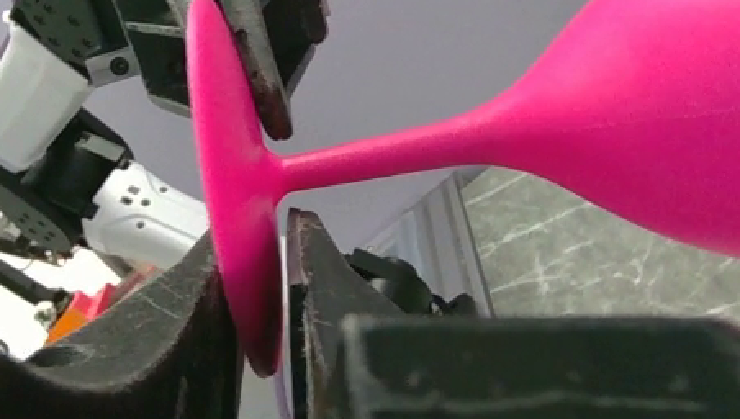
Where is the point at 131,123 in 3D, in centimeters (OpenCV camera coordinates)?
(-26.1, -9.4, 75.1)

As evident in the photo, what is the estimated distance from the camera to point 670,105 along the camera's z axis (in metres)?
0.135

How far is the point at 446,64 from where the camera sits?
742 mm

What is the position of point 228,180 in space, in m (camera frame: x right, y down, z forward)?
(-0.025, -0.005, 0.124)

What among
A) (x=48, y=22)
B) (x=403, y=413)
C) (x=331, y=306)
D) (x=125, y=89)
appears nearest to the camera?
(x=403, y=413)

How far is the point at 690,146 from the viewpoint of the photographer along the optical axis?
5.37 inches

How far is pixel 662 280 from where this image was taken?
1.736 feet

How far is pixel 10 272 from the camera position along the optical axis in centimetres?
142.9

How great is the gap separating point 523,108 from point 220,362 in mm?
81

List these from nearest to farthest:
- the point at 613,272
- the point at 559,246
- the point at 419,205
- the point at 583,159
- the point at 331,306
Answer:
the point at 331,306 < the point at 583,159 < the point at 613,272 < the point at 559,246 < the point at 419,205

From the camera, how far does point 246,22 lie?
16.7 centimetres

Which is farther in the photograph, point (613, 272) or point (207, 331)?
point (613, 272)

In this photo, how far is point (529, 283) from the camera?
2.057ft

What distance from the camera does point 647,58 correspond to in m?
0.136

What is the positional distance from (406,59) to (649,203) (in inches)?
24.00

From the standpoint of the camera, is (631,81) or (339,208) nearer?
(631,81)

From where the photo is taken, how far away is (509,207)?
0.718m

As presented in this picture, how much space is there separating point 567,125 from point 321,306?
7.4 centimetres

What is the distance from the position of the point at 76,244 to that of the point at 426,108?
39.9 centimetres

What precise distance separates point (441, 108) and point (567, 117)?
63.4cm

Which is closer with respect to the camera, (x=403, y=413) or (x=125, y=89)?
(x=403, y=413)

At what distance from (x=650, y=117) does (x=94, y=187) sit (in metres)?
0.463

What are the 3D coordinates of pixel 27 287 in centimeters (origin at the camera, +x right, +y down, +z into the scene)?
(-72.6, 16.6, 145.6)
